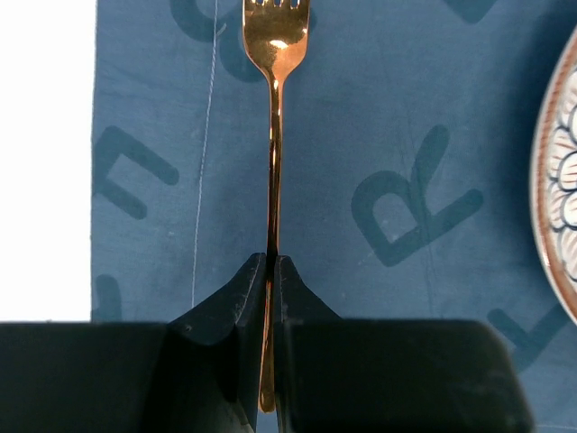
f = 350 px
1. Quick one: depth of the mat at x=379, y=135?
Approximately 0.158 m.
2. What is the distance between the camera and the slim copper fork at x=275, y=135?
Approximately 0.152 m.
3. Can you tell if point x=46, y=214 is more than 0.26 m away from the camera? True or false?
False.
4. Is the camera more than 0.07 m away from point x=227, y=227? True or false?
True.
